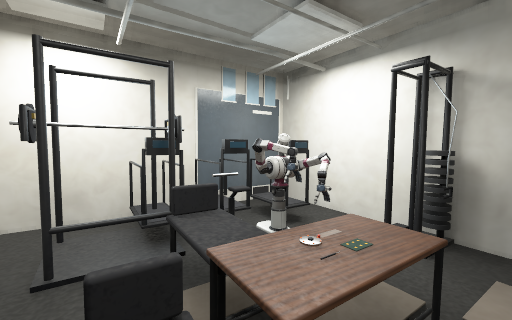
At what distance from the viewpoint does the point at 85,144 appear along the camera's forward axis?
4.357m

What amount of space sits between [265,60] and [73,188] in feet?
15.224

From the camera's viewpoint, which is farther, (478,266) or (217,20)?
(217,20)

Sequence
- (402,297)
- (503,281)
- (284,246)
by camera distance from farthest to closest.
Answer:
(503,281) → (402,297) → (284,246)

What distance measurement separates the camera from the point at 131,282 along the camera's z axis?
1166 mm

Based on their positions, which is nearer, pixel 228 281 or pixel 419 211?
pixel 228 281

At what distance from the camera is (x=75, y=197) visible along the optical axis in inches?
170.17

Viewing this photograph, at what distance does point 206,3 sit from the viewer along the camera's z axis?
339.9 centimetres

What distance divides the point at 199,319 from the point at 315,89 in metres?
5.177

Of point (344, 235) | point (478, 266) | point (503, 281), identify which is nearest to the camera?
point (344, 235)

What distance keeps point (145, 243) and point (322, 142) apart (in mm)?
4127

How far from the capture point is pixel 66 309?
6.976ft

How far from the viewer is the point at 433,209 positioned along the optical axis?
3.466 meters

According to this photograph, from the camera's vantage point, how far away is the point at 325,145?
5604 mm

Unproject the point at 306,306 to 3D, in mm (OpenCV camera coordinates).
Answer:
(221, 641, 1074)

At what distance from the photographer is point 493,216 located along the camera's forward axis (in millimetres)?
3284

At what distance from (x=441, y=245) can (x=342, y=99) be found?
3932 millimetres

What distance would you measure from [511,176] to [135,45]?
626.3 cm

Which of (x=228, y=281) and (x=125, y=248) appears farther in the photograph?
(x=125, y=248)

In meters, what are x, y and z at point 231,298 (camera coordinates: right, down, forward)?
(-0.225, 1.274, 2.258)

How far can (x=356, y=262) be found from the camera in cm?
148.0

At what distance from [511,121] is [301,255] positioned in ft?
11.528

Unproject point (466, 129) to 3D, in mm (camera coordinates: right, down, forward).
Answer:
(2996, -434, 3493)
